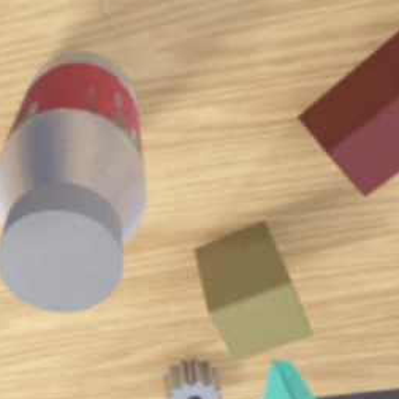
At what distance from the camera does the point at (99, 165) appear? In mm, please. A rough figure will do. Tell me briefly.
About 126mm.
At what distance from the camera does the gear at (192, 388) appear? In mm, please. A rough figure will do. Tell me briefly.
About 268mm.
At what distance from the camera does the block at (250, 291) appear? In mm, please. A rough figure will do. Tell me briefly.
About 204mm.
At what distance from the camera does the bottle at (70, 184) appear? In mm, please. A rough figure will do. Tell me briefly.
About 117mm.
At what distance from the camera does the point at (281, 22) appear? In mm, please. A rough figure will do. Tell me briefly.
About 199mm.
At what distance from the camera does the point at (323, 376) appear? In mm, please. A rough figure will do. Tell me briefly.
About 302mm.
